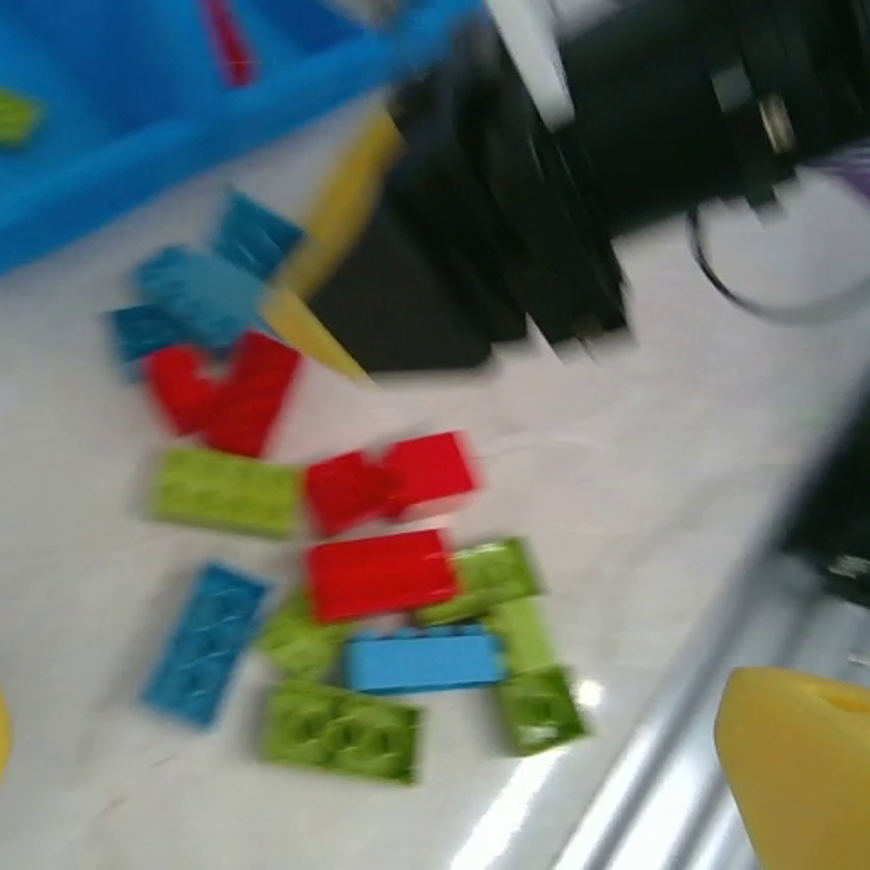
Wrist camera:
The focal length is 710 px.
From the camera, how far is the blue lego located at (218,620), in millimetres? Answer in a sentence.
Relative to the camera, the blue lego located at (218,620) sits at a depth of 293 millimetres.

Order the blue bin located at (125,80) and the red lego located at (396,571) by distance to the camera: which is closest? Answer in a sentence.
Of the red lego located at (396,571) and the blue bin located at (125,80), the one nearer the lens is the red lego.

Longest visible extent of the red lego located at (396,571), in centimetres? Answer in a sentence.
The estimated length of the red lego located at (396,571) is 6.5 centimetres.

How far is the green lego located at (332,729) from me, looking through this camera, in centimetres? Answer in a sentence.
Looking through the camera, the green lego located at (332,729) is about 28.6 centimetres away.

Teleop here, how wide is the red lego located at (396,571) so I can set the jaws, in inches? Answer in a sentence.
The width across the red lego located at (396,571) works out to 1.3 inches.

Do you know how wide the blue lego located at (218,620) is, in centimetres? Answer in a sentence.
The real-world width of the blue lego located at (218,620) is close to 2.8 centimetres.

